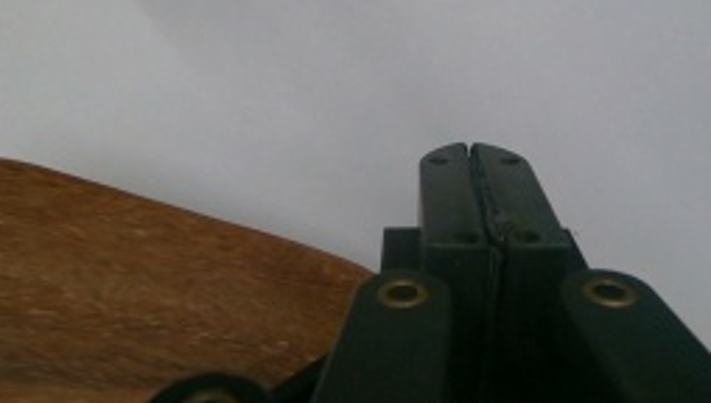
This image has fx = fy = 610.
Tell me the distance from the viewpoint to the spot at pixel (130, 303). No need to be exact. 6 in
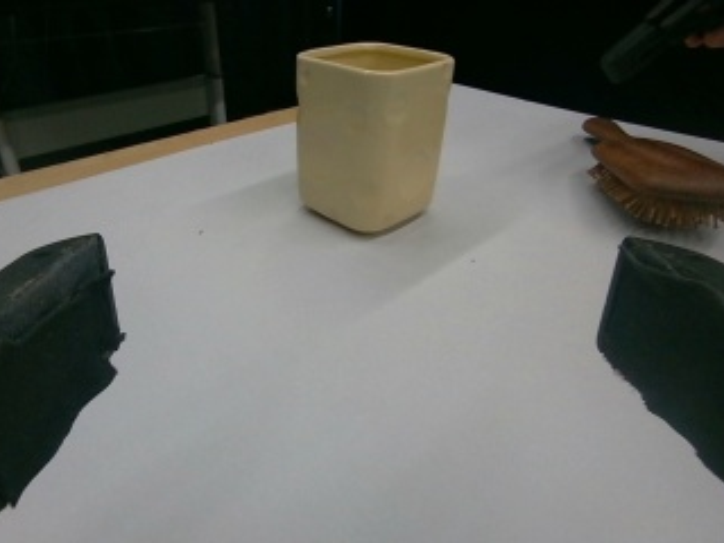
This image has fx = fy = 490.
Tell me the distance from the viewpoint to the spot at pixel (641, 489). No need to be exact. 8 in
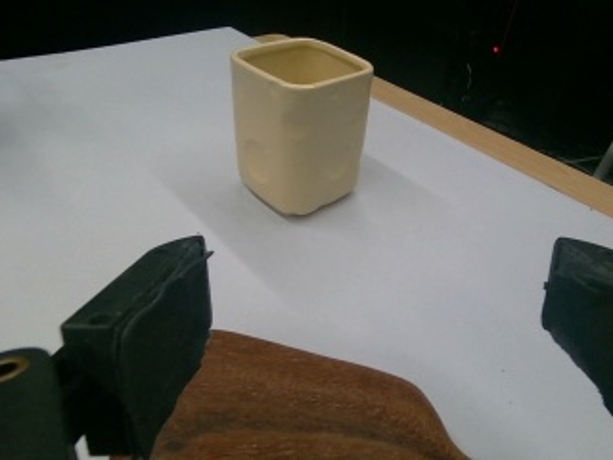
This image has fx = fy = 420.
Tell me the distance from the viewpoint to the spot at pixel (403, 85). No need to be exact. 69 in
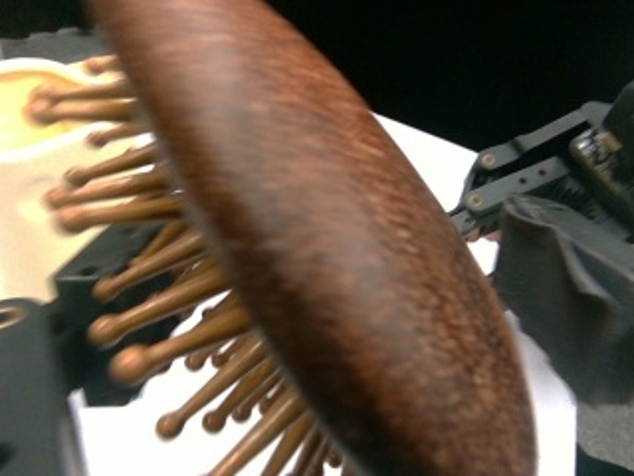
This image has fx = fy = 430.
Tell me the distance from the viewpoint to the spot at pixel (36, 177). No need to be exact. 7 in
